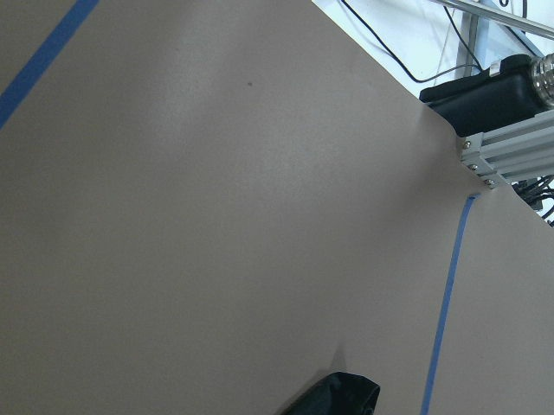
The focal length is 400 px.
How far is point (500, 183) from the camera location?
458 millimetres

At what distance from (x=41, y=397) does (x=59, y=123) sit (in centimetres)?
15.7

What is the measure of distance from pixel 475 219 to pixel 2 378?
447 millimetres

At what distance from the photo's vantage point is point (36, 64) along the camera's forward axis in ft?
0.792

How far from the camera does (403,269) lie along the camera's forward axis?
38.1 centimetres

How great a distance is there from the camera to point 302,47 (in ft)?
1.169

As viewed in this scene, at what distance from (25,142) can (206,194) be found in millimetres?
113

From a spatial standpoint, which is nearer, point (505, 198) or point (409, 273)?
point (409, 273)

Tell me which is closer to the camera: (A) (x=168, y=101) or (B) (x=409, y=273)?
(A) (x=168, y=101)

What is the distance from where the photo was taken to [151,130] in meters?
0.273

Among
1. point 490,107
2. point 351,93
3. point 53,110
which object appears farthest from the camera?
point 490,107

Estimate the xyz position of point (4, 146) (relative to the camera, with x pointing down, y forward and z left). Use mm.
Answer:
(-36, 226, 154)

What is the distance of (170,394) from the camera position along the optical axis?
0.825 ft

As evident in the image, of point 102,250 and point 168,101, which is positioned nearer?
point 102,250

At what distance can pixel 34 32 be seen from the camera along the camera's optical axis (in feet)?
0.799

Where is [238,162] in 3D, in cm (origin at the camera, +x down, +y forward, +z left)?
(-3.6, 30.5, 2.9)

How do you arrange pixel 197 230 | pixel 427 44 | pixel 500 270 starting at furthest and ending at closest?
pixel 427 44
pixel 500 270
pixel 197 230

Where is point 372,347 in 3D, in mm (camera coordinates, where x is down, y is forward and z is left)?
(116, 339, -80)

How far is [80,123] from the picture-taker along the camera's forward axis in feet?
0.820

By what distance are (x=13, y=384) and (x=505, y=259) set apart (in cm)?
48.7

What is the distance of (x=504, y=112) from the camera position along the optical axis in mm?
421

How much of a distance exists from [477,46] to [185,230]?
2.044 feet

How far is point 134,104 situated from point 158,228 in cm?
8.5
